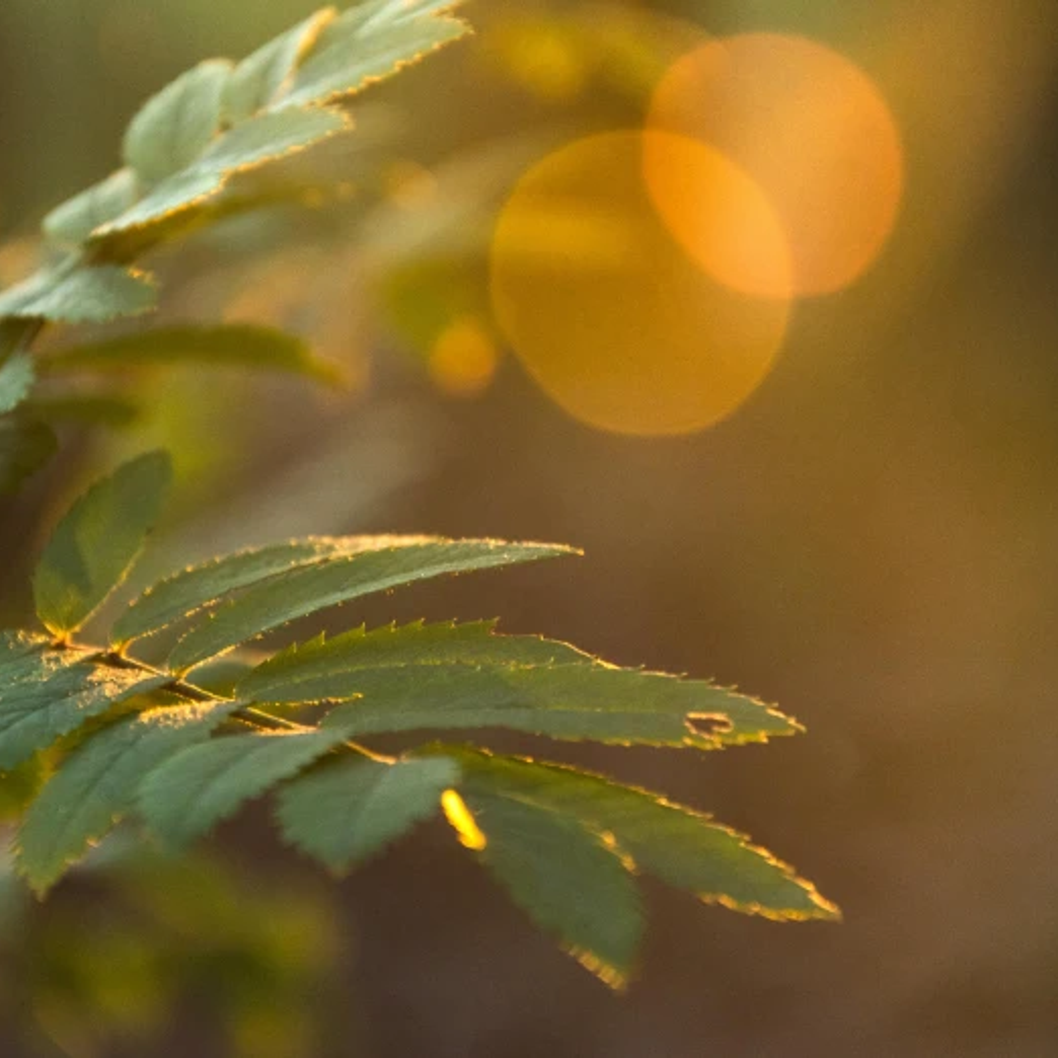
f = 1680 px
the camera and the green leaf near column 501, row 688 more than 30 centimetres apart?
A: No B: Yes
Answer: A: No
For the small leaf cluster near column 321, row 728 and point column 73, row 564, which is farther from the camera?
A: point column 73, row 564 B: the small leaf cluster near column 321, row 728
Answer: A: point column 73, row 564
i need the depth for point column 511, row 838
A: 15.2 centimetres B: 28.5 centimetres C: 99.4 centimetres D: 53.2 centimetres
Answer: A: 15.2 centimetres
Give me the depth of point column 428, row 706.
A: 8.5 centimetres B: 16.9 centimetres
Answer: B: 16.9 centimetres
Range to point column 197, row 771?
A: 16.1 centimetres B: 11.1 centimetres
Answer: A: 16.1 centimetres
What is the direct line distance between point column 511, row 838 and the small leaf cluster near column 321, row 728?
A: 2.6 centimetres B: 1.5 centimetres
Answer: A: 2.6 centimetres
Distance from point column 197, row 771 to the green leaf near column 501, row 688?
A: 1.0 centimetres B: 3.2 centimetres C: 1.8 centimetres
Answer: B: 3.2 centimetres
